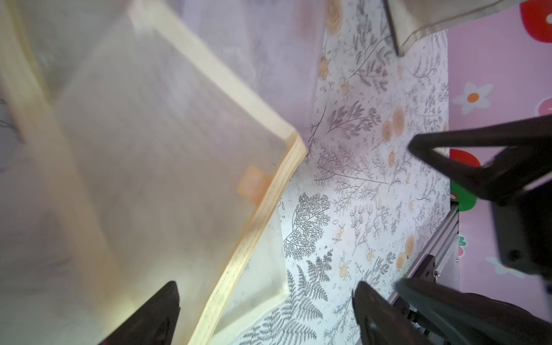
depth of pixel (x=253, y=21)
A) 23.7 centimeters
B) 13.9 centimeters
B)
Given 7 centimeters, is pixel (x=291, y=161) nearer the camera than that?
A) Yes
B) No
B)
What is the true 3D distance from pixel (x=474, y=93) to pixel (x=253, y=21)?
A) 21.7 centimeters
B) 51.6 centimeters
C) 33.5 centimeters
B)
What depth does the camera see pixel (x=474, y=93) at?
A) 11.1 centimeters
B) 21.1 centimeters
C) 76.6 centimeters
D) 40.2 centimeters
D)
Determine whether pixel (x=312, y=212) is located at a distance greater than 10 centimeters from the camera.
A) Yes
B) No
A)
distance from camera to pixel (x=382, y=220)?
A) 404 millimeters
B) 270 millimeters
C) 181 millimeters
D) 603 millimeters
B)
